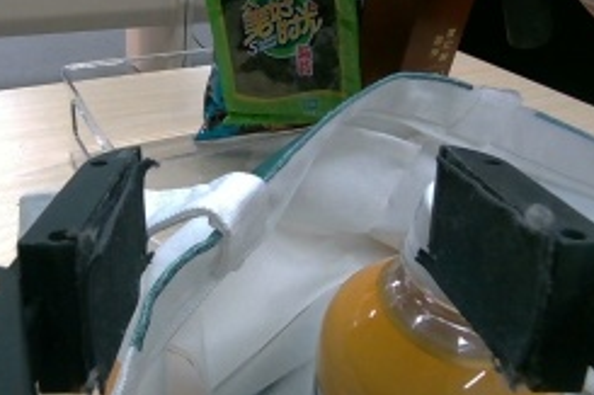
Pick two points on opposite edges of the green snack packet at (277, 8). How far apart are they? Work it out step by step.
Physical size ~ 9.9 cm
Endpoints: (210, 15), (355, 2)
Size in the image = sqrt((355 - 210)**2 + (15 - 2)**2) = 146 px
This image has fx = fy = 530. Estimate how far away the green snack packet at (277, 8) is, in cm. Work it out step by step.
Distance from the camera = focal length * physical size / size in the image = 530 * 9.9 / 146 = 35.9 cm
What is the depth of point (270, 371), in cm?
25.8
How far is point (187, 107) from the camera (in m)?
0.530
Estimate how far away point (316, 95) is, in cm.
37.4
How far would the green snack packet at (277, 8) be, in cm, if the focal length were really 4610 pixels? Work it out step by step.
Distance from the camera = focal length * physical size / size in the image = 4610 * 9.9 / 146 = 312.6 cm
